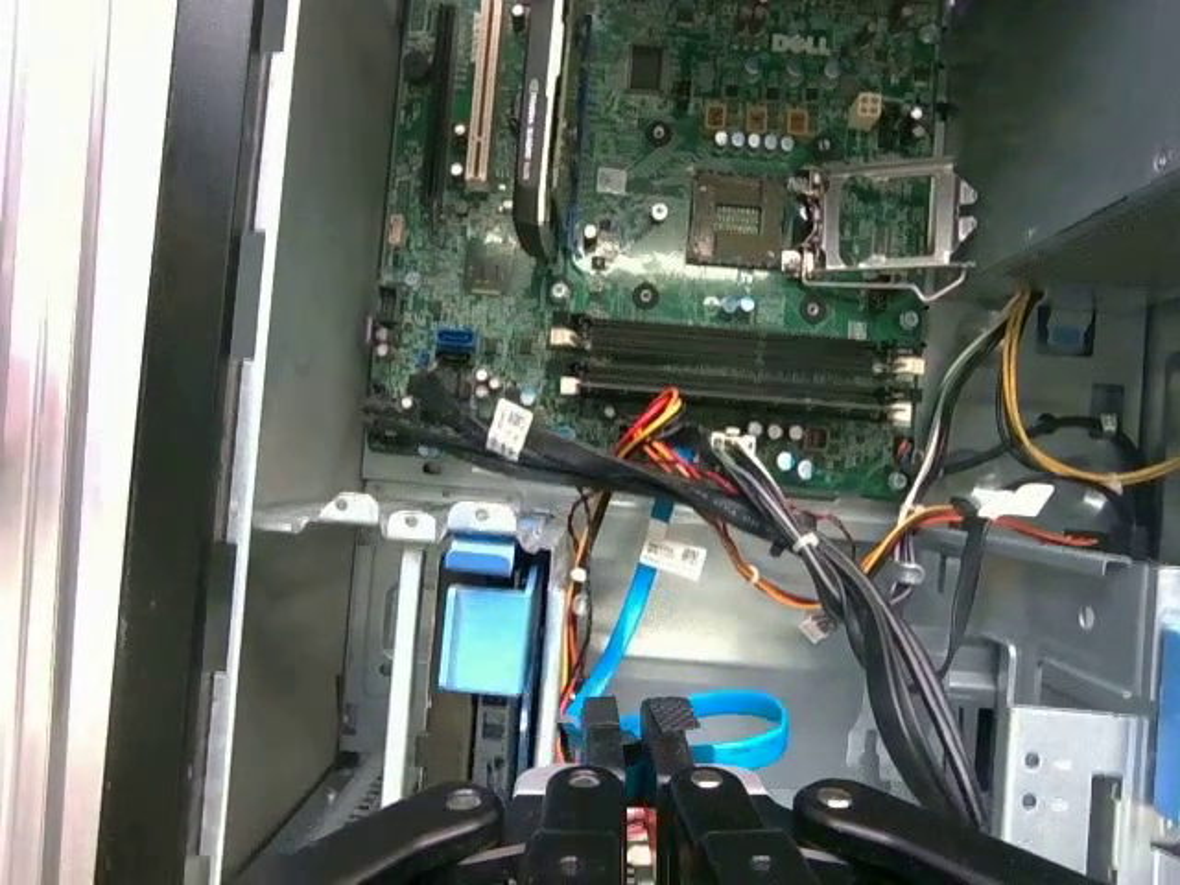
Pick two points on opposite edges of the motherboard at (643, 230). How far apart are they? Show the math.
True span ≈ 24.0 cm
Opposite edges: (388, 212), (927, 251)
Span in the image = √((927 - 388)² + (251 - 212)²) = 540 px
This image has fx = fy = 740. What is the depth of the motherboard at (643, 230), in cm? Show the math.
Distance = focal length × true span / span in the image = 740 × 24.0 / 540 = 32.9 cm
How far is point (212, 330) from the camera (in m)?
0.169
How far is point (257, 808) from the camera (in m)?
0.238
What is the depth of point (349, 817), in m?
0.263
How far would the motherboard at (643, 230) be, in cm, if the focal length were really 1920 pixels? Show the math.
Distance = focal length × true span / span in the image = 1920 × 24.0 / 540 = 85.3 cm
